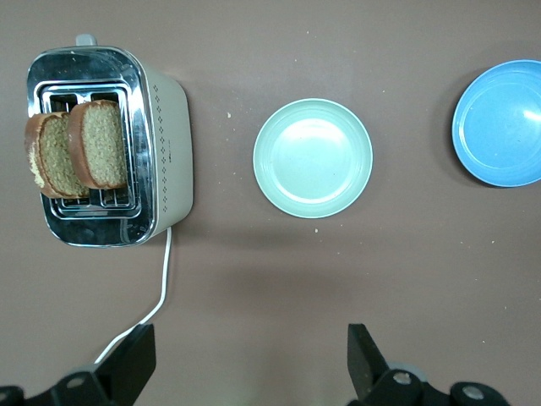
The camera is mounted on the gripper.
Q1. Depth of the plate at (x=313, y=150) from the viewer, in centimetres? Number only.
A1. 56

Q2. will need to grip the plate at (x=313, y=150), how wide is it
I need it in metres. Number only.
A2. 0.20

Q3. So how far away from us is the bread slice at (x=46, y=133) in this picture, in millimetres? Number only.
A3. 371

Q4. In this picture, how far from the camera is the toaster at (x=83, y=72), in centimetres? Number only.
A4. 39

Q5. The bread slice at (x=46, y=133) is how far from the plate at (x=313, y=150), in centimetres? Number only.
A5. 38

